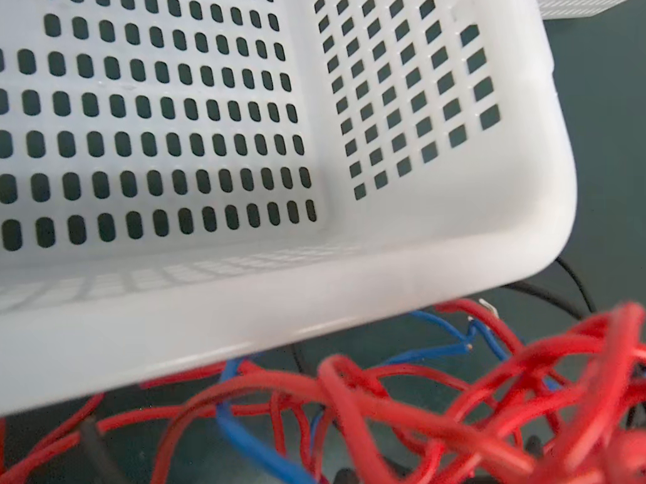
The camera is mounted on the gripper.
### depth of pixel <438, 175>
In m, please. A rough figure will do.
about 0.17 m

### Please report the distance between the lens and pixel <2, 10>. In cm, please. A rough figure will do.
about 18 cm

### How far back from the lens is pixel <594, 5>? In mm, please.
about 327 mm

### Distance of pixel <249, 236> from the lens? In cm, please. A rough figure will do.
about 19 cm

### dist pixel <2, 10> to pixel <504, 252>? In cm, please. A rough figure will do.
about 20 cm

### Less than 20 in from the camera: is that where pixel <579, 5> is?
yes

